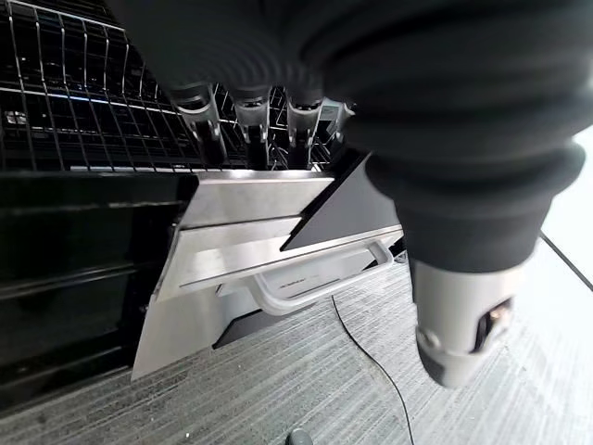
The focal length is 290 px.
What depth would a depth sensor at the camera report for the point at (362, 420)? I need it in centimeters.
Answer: 74.2 cm
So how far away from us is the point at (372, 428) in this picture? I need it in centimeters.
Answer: 73.9 cm
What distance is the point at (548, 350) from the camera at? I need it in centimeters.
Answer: 143.5 cm
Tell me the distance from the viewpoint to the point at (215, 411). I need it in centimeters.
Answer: 59.2 cm
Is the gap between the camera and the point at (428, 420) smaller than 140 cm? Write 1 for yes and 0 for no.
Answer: 1
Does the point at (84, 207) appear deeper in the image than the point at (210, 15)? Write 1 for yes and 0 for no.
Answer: 1
